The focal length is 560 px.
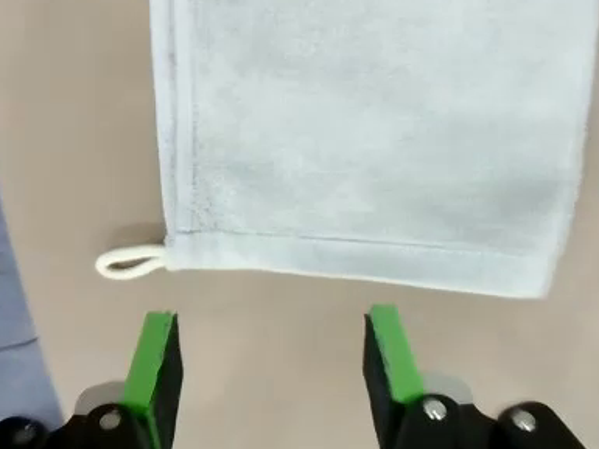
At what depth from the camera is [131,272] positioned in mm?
268

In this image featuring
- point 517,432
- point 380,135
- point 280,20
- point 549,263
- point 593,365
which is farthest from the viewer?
point 593,365

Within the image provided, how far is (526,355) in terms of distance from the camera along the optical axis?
0.286 meters

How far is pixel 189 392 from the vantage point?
0.304 metres

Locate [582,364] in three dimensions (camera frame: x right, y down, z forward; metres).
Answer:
(0.162, 0.082, 0.289)

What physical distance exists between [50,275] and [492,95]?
0.232 m

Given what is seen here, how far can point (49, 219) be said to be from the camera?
259mm

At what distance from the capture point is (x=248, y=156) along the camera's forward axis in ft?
0.789

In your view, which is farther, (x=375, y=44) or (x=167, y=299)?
(x=167, y=299)

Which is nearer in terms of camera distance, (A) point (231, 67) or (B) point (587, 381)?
(A) point (231, 67)

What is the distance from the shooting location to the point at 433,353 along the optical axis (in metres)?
0.286

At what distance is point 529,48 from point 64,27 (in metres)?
0.198

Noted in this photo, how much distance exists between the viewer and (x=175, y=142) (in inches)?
9.39

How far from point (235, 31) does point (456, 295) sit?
0.161 m

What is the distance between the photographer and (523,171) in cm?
23.9

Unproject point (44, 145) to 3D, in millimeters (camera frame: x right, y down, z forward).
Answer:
(-118, -36, 242)

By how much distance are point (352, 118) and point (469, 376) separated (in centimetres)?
15.8

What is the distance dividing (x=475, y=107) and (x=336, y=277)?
0.101m

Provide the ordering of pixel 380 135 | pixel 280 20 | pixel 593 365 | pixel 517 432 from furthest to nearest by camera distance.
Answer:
pixel 593 365 → pixel 380 135 → pixel 280 20 → pixel 517 432

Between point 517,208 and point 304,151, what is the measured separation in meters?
0.102

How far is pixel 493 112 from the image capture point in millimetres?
228

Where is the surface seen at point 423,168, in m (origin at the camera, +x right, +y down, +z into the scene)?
(0.054, -0.024, 0.240)

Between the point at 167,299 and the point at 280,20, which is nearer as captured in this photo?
the point at 280,20
